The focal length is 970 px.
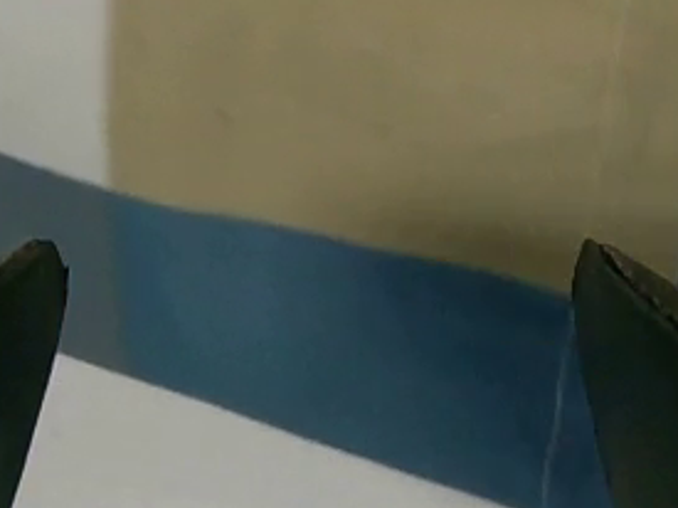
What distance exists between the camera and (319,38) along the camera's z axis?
0.766ft

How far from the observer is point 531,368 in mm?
237

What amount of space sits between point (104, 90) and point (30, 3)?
3.4cm

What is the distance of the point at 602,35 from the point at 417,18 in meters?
0.04

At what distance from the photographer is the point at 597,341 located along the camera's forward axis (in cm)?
14.1

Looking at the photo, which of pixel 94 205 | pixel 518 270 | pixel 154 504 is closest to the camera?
pixel 518 270

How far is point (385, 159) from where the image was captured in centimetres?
23.6

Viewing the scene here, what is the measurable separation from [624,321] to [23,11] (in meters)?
0.21

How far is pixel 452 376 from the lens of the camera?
24.8 centimetres

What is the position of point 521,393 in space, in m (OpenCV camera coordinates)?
(0.045, 0.034, 0.241)

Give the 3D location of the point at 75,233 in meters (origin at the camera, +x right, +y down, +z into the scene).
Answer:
(-0.079, -0.007, 0.291)

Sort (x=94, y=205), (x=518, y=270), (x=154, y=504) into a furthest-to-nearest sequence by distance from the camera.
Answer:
(x=154, y=504) → (x=94, y=205) → (x=518, y=270)

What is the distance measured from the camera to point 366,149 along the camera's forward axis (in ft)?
0.78

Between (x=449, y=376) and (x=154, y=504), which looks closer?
(x=449, y=376)

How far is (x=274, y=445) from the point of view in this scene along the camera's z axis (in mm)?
283

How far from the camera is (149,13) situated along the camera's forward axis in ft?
0.83

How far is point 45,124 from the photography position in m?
0.28

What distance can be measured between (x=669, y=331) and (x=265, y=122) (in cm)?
15.7

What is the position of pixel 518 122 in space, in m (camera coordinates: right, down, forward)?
(0.041, -0.030, 0.218)

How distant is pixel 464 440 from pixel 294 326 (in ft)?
0.18

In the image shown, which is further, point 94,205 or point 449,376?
point 94,205

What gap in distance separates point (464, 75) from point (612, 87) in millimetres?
34
